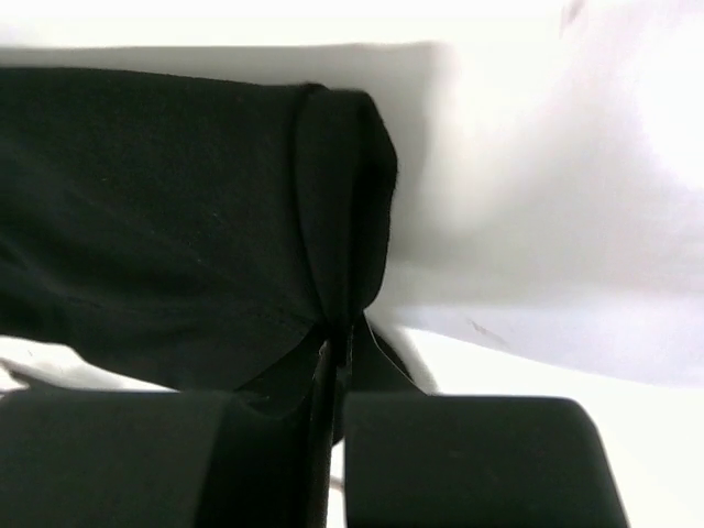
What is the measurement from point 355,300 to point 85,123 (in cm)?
9.7

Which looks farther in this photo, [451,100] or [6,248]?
[6,248]

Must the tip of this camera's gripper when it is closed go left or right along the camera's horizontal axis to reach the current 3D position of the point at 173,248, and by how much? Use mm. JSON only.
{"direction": "left", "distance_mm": 60}

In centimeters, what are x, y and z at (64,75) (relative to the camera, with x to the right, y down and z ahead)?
(-8.5, -5.3, 12.3)

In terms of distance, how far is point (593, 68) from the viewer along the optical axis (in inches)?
2.88

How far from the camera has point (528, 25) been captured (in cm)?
7.2

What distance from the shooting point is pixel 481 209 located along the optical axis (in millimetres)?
103

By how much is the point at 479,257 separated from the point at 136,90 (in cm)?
10.2

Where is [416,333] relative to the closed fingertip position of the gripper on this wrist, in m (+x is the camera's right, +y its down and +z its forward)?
(0.025, 0.007, 0.003)

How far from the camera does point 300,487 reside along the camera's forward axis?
6.2cm

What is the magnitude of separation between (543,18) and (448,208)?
0.046 m

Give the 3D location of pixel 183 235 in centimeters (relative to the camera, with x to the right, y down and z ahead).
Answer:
(-5.9, -0.8, 14.1)

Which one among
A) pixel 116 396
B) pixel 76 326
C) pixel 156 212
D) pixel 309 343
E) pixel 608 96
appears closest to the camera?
pixel 116 396

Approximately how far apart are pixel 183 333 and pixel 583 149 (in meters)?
0.172

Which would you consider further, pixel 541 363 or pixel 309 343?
pixel 541 363

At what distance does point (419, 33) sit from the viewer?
0.079 m

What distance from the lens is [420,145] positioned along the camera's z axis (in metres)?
0.096

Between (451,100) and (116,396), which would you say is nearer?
(116,396)

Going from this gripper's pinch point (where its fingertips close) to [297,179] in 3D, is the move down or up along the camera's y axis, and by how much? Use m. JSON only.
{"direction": "up", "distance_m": 0.040}

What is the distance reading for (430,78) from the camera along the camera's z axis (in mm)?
85

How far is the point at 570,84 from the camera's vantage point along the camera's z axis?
0.250 feet

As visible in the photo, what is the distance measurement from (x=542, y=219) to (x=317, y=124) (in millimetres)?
56

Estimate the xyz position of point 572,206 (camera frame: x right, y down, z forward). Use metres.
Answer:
(0.046, -0.012, 0.093)

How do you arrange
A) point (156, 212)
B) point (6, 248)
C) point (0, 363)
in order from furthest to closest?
1. point (0, 363)
2. point (6, 248)
3. point (156, 212)

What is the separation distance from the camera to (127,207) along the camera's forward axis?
0.467ft

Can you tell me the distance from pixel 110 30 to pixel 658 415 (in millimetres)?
191

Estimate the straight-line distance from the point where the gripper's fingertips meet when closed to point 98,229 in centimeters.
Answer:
10.2
